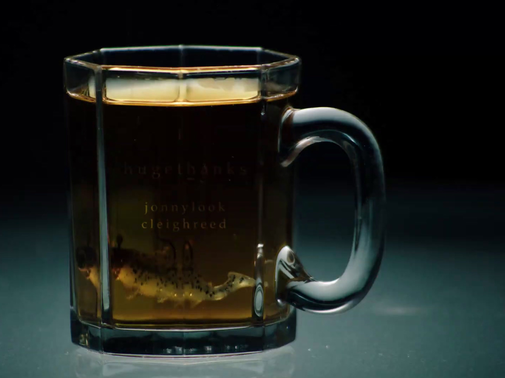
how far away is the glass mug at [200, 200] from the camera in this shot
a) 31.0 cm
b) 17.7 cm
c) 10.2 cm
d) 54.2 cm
d
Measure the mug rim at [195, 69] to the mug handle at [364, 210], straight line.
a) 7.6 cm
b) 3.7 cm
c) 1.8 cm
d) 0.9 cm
a
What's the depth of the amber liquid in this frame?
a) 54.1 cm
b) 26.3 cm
a
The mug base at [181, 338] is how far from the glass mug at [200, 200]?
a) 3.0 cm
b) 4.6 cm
b
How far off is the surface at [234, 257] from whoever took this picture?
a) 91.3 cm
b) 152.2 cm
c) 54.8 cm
c
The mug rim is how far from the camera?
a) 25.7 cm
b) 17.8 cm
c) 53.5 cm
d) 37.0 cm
c
